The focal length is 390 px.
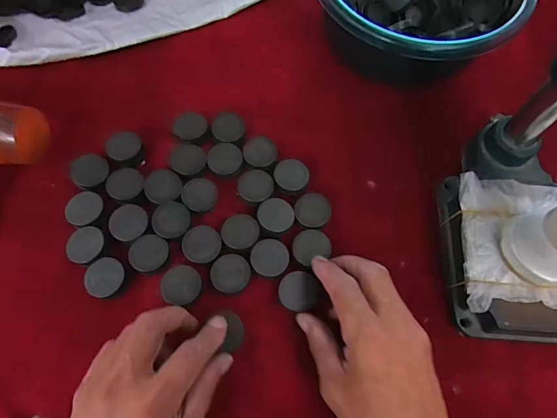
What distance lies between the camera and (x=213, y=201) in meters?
0.35

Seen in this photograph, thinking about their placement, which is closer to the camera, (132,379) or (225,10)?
(132,379)

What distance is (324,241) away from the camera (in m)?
0.33

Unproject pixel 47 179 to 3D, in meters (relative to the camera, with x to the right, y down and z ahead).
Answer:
(-0.210, -0.027, 0.355)

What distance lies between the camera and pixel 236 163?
0.36 meters

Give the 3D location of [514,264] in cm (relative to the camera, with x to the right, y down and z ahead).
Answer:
(18.1, 4.3, 30.0)

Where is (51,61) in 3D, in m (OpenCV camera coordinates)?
(-0.226, -0.147, 0.390)

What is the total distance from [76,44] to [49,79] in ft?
0.15

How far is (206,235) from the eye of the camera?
0.33 m

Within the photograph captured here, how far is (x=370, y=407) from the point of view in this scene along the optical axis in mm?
235

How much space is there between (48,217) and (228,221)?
0.16 meters

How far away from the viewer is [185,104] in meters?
0.38

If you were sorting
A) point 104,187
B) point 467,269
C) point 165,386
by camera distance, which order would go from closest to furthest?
1. point 165,386
2. point 467,269
3. point 104,187

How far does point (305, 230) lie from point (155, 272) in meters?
0.13

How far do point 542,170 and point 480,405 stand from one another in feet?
0.68

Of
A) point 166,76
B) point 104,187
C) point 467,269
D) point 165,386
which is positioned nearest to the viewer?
point 165,386

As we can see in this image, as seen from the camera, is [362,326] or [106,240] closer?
[362,326]

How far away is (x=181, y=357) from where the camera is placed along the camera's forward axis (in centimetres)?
24.6

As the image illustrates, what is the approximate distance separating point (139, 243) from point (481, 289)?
0.27m

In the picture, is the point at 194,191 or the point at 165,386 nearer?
the point at 165,386

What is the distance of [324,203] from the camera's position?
1.118 ft

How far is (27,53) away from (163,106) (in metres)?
0.14

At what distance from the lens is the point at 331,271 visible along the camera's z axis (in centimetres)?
28.5
